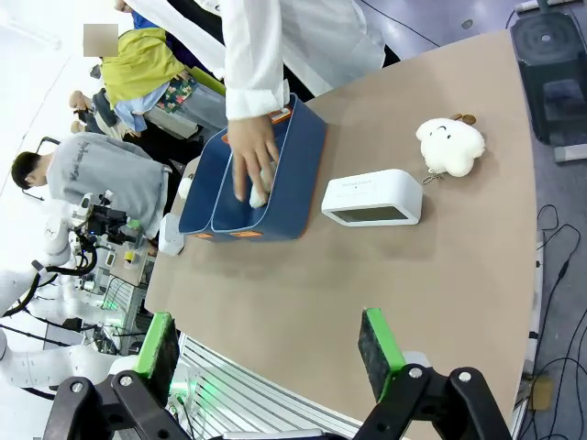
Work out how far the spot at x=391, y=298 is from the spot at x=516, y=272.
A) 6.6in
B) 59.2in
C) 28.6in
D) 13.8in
A)
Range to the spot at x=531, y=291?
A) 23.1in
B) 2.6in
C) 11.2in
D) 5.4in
C)
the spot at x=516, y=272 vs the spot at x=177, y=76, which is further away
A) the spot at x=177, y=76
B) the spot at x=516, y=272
A)
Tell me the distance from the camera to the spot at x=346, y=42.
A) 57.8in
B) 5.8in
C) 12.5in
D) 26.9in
D)
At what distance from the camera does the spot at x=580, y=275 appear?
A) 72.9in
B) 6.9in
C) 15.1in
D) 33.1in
D)
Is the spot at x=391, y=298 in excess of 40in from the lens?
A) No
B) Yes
A)
